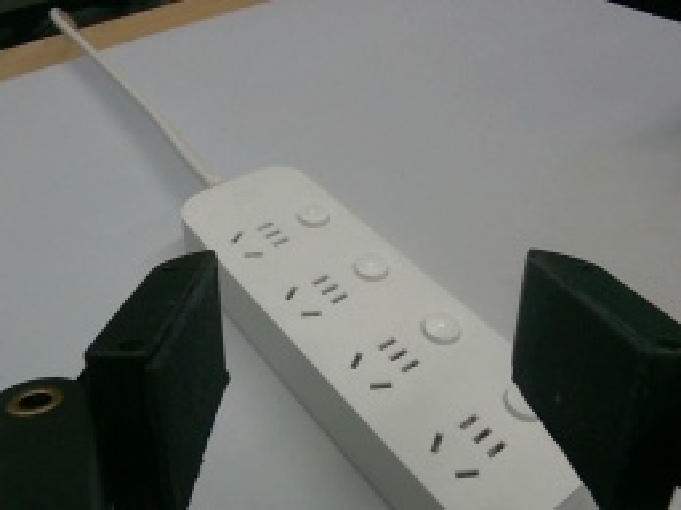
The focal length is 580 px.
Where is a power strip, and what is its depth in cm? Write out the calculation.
Position in the image: (387, 357)
Edges: (326, 427), (463, 309)
Size in pixels = sqrt((463 - 326)^2 + (427 - 309)^2) = 181 px
Real size ≈ 7.1 cm
Depth = focal length * real size / size in pixels = 580 * 7.1 / 181 = 22.8 cm
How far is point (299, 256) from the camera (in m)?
0.250
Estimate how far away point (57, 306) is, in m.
0.268
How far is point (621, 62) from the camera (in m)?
0.465
